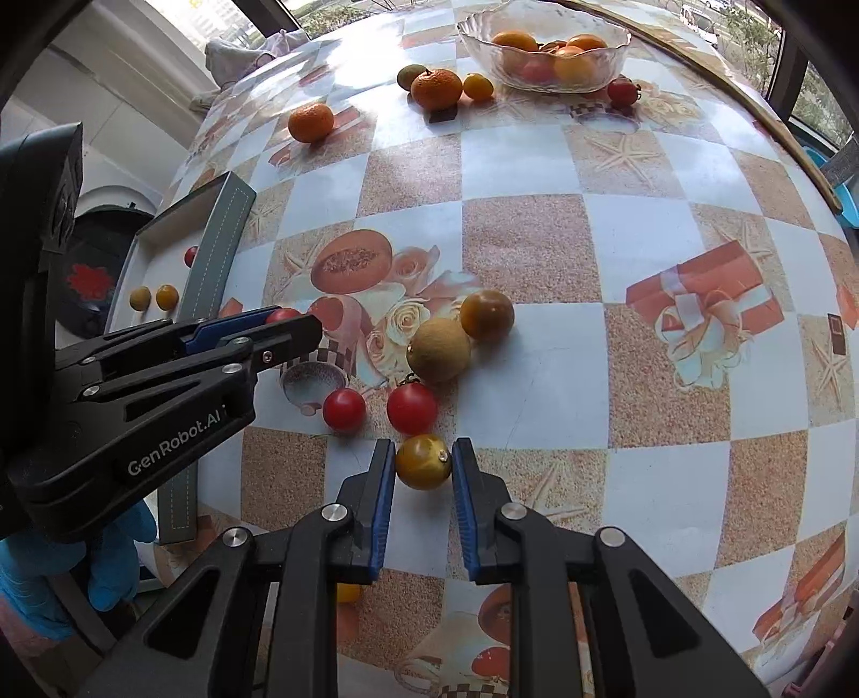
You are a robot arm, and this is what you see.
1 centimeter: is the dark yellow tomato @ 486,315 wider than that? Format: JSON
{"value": true}
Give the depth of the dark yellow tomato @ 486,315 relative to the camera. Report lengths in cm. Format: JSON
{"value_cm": 12.6}
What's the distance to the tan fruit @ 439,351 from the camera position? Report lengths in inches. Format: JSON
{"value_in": 5.0}
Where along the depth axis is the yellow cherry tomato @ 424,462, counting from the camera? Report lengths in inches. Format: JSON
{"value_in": 4.5}
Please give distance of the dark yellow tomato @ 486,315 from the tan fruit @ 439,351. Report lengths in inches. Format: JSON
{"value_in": 0.9}
